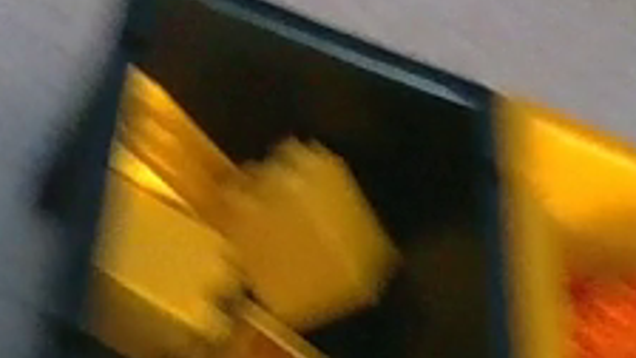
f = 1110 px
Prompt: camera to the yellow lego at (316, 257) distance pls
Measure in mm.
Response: 318 millimeters.

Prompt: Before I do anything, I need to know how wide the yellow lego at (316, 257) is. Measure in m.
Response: 0.042 meters.

